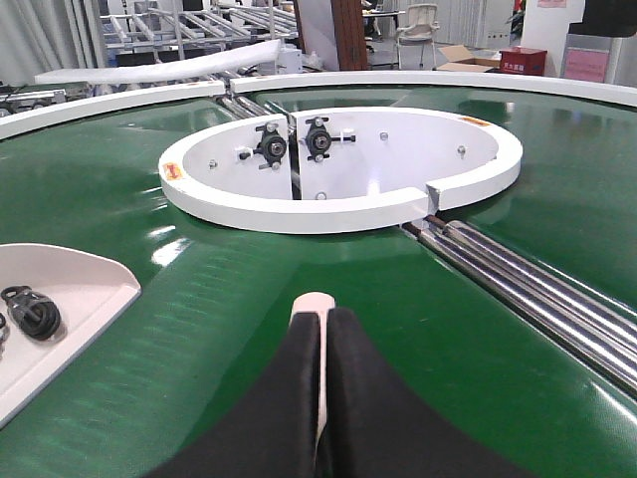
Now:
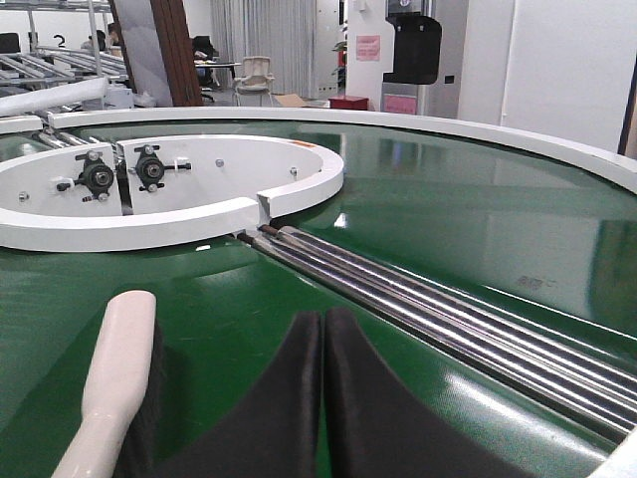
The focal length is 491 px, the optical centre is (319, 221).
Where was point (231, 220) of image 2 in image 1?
[399, 212]
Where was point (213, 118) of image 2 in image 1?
[378, 83]
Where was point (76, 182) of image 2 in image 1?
[254, 152]
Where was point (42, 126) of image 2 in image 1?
[225, 91]
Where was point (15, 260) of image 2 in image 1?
[211, 233]
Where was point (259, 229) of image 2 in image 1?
[424, 219]
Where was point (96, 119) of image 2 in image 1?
[270, 85]
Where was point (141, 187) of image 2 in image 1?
[309, 157]
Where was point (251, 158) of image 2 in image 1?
[417, 133]
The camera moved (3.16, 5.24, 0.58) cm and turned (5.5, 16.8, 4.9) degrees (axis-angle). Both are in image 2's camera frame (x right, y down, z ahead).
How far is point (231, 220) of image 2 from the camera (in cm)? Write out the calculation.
Same point in image 1: (399, 212)
Lens distortion: small
Without the rotation = (399, 212) rotated by (-5.5, -16.8, -4.9) degrees = (255, 259)
Shift in y = 259 - 220 = 39 px
Pixels from centre = 259 - 221 = 38 px
Depth = (focal length · move down - pixels from centre · move ahead) / shift = (491 · 5.24 - 38 · 0.58) / 39 = (2572.84 - 22.04) / 39 = 2550.8 / 39 = 65.4 cm
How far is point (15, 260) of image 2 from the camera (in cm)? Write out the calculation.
Same point in image 1: (211, 233)
Lens distortion: small
Without the rotation = (211, 233) rotated by (-5.5, -16.8, -4.9) degrees = (47, 302)
Shift in y = 302 - 260 = 42 px
Pixels from centre = 302 - 221 = 81 px
Depth = (focal length · move down - pixels from centre · move ahead) / shift = (491 · 5.24 - 81 · 0.58) / 42 = (2572.84 - 46.98) / 42 = 2525.86 / 42 = 60.1 cm
